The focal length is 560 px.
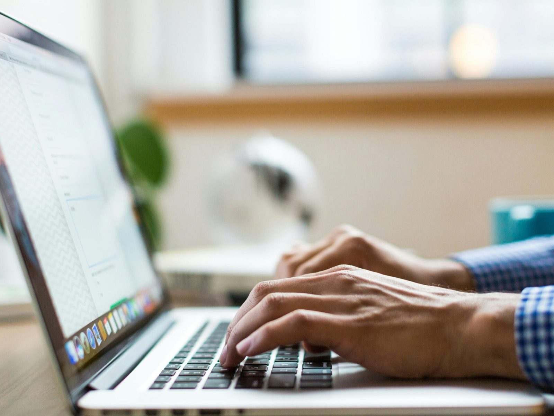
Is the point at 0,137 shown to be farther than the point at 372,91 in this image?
No

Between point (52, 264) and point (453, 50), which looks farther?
point (453, 50)

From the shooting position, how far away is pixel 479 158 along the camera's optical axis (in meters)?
1.43

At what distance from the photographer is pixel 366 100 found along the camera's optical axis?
1469 millimetres

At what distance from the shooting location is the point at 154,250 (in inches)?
31.1

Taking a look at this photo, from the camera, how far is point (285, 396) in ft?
1.15

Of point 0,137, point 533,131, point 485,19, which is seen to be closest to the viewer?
point 0,137

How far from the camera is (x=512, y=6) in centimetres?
172

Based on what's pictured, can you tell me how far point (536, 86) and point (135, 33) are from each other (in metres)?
1.07

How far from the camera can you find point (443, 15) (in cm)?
172

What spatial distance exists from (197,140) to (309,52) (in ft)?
1.58

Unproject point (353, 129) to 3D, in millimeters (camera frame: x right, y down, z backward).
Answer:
(202, -207, -1484)

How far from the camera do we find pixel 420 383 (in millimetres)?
381

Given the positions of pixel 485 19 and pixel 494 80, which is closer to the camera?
pixel 494 80

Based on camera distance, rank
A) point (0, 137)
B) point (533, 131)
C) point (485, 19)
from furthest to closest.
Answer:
point (485, 19)
point (533, 131)
point (0, 137)

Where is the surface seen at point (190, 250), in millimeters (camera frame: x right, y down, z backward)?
(-177, 87, -1154)

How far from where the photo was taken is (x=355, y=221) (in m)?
1.50

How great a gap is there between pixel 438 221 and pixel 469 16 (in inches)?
26.9

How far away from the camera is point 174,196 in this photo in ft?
5.06

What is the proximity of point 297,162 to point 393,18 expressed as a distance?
0.90 metres

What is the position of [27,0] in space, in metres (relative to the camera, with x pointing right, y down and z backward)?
(-0.50, -0.42, -1.13)

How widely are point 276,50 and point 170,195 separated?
58cm

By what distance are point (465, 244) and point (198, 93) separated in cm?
81
